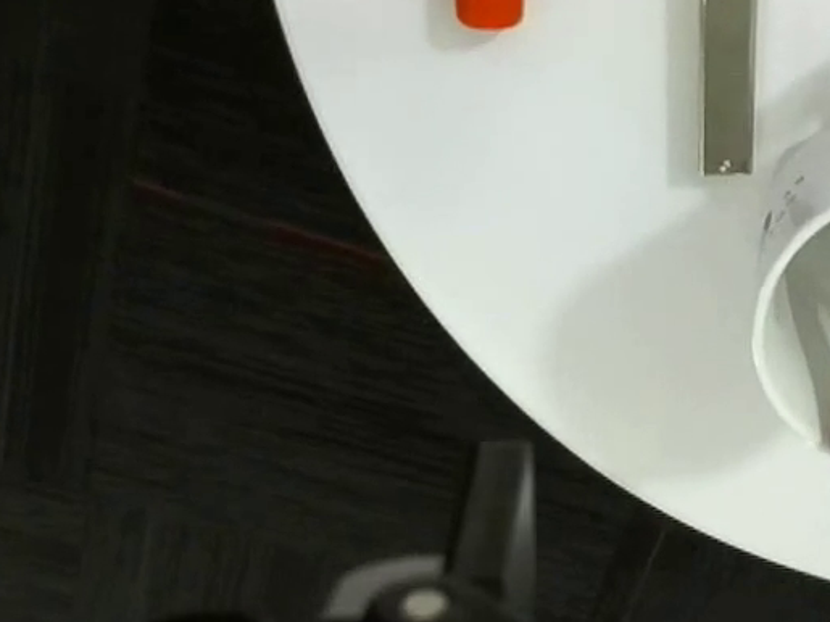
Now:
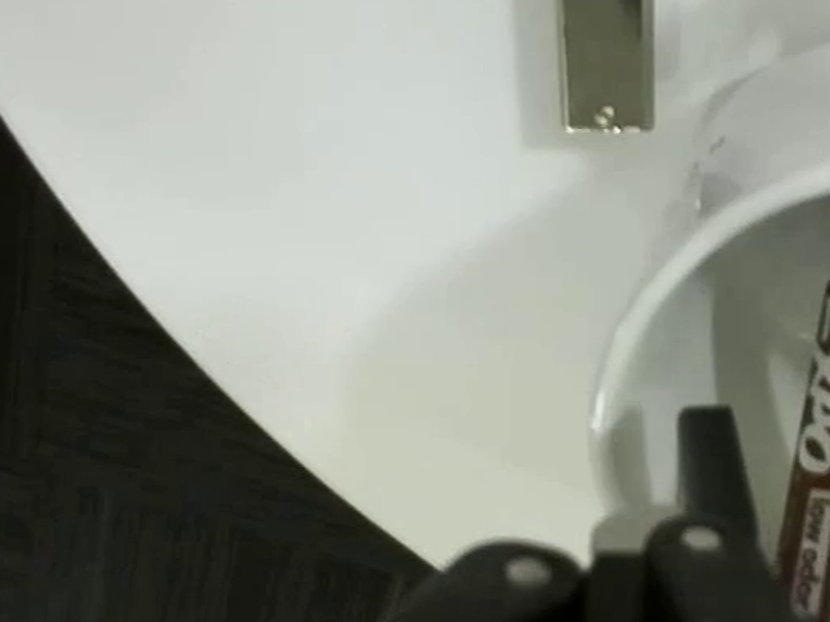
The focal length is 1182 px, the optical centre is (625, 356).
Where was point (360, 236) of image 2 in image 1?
[566, 243]
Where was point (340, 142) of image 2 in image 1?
[560, 186]
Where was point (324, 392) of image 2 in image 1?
[534, 344]
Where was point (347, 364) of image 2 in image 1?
[550, 325]
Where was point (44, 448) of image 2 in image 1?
[95, 477]
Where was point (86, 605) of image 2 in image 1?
out of view
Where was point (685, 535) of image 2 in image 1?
on the gripper
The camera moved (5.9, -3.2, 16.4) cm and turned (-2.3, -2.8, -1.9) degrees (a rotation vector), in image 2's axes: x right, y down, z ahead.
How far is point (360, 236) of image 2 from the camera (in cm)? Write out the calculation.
Same point in image 1: (566, 243)
Lens distortion: small
Without the rotation = (566, 243) rotated by (2.3, 2.8, 1.9) degrees = (628, 194)
Shift in x = 628 − 360 = 268 px
Pixels from centre = 628 − 625 = 3 px
Depth = (focal length × move right − pixels from centre × move ahead) ÷ shift = (1182 × 5.9 − 3 × 16.4) ÷ 268 = (6973.8 − 49.2) ÷ 268 = 6924.6 ÷ 268 = 25.8 cm
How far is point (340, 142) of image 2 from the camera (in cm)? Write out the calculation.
Same point in image 1: (560, 186)
Lens distortion: small
Without the rotation = (560, 186) rotated by (2.3, 2.8, 1.9) degrees = (624, 136)
Shift in x = 624 − 340 = 284 px
Pixels from centre = 624 − 625 = -1 px
Depth = (focal length × move right − pixels from centre × move ahead) ÷ shift = (1182 × 5.9 − (-1) × 16.4) ÷ 284 = (6973.8 − (-16.4)) ÷ 284 = 6990.2 ÷ 284 = 24.6 cm
